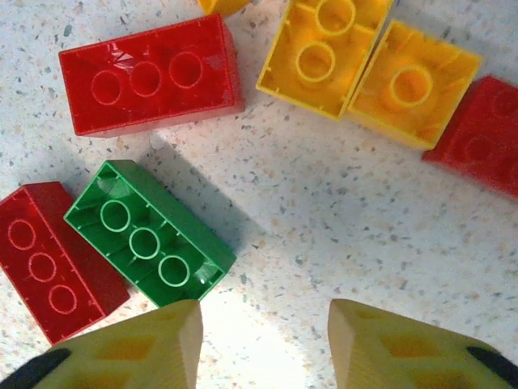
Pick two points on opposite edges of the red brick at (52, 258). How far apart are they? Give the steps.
Actual size ≈ 6.3 cm
Endpoints: (10, 193), (94, 322)
Apparent size = √((94 - 10)² + (322 - 193)²) = 154 px
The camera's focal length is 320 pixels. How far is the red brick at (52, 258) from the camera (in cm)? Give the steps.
Distance from the camera = focal length · actual size / apparent size = 320 · 6.3 / 154 = 13.1 cm
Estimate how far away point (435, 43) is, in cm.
10.0
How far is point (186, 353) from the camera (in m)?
0.072
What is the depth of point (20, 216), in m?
0.134
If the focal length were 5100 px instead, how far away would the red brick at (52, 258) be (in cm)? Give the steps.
Distance from the camera = focal length · actual size / apparent size = 5100 · 6.3 / 154 = 208.6 cm
